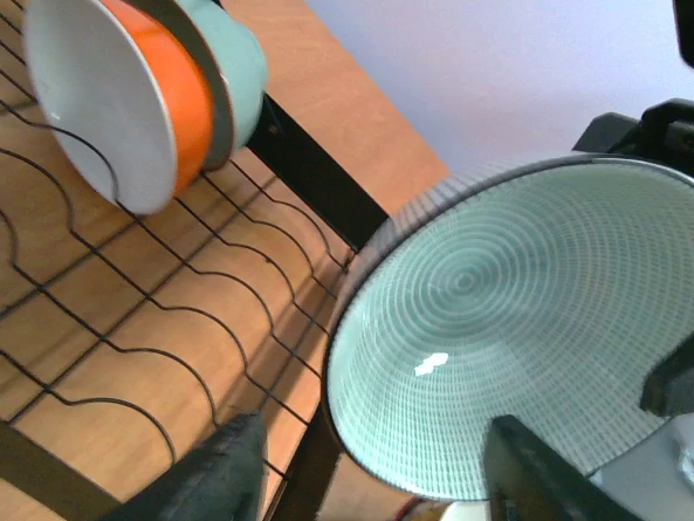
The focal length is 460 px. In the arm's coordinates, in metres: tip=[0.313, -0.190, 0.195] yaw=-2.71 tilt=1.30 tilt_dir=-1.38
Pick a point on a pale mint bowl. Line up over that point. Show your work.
Pale mint bowl: at (240, 53)
Going straight down, the gripper lands: below the picture
Gap right in the picture ≈ -0.055 m
Gap up in the picture ≈ 0.251 m
Picture right, in the arm's axes = (cos(yaw), sin(yaw)) = (cos(-2.71), sin(-2.71)) = (-0.908, -0.418)
Picture up, in the arm's axes = (-sin(yaw), cos(yaw)) = (0.418, -0.908)
Move = gap right · picture right + gap up · picture up = -0.055 · (-0.908, -0.418) + 0.251 · (0.418, -0.908) = (0.155, -0.205) m
Goal = tip + move = (0.313, -0.190) + (0.155, -0.205) = (0.468, -0.395) m
Length of the move = √(0.155² + (-0.205)²) = 0.257 m
Lined up already (within 0.02 m)? 0.257 ≥ 0.02, so no
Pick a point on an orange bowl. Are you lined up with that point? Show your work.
Orange bowl: at (129, 105)
Going straight down, the gripper lands: below the picture
Gap right in the picture ≈ -0.088 m
Gap up in the picture ≈ 0.187 m
Picture right, in the arm's axes = (cos(yaw), sin(yaw)) = (cos(-2.71), sin(-2.71)) = (-0.908, -0.418)
Picture up, in the arm's axes = (-sin(yaw), cos(yaw)) = (0.418, -0.908)
Move = gap right · picture right + gap up · picture up = -0.088 · (-0.908, -0.418) + 0.187 · (0.418, -0.908) = (0.158, -0.133) m
Goal = tip + move = (0.313, -0.190) + (0.158, -0.133) = (0.471, -0.323) m
Length of the move = √(0.158² + (-0.133)²) = 0.207 m
Lined up (within 0.02 m)? 0.207 ≥ 0.02, so no
